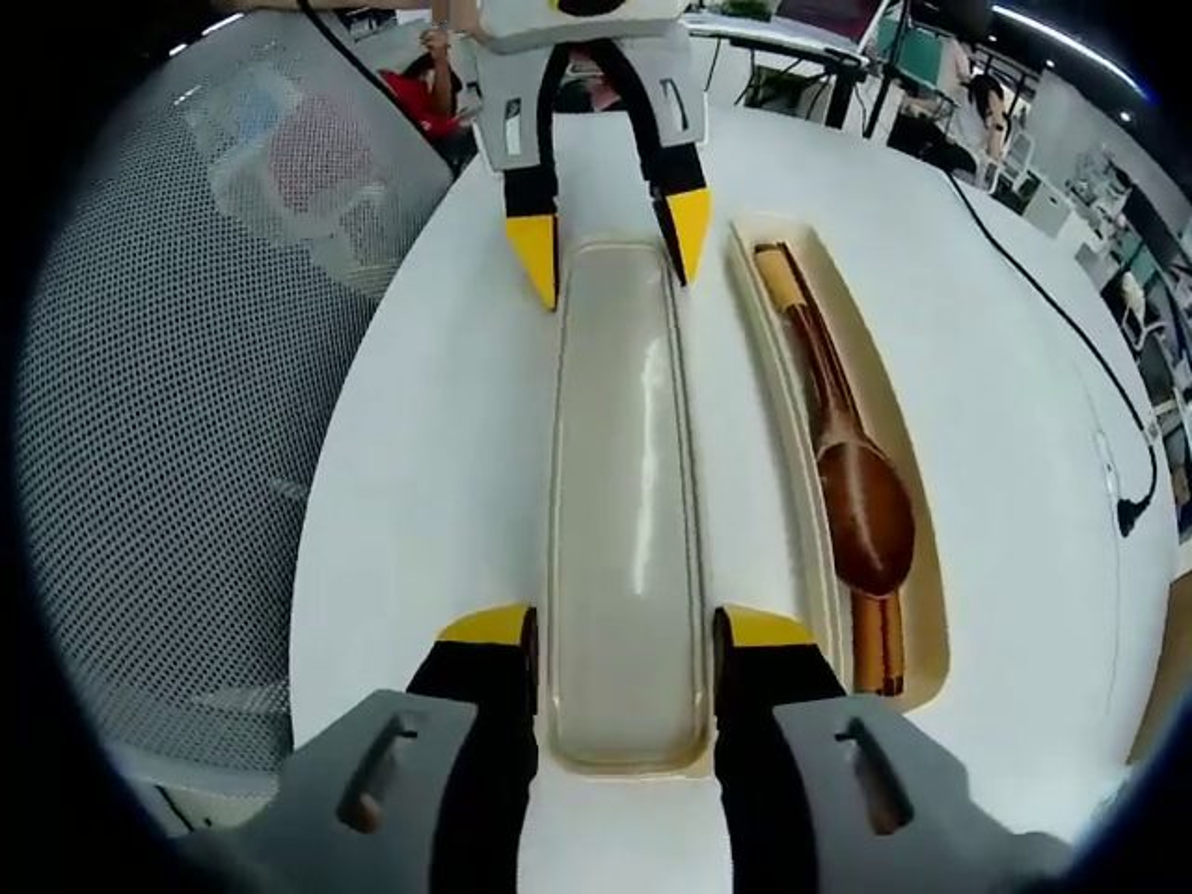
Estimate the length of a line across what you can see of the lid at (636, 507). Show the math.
Physical size ≈ 5.1 cm
Edges: (550, 507), (697, 507)
Size in the image = 697 - 550 = 147 px
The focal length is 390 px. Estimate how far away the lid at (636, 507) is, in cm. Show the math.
Distance = focal length · physical size / size in the image = 390 · 5.1 / 147 = 13.5 cm
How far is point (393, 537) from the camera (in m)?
0.134
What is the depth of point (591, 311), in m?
0.171
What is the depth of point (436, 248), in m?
0.212
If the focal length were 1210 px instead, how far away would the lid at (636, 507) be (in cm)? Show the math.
Distance = focal length · physical size / size in the image = 1210 · 5.1 / 147 = 42.0 cm
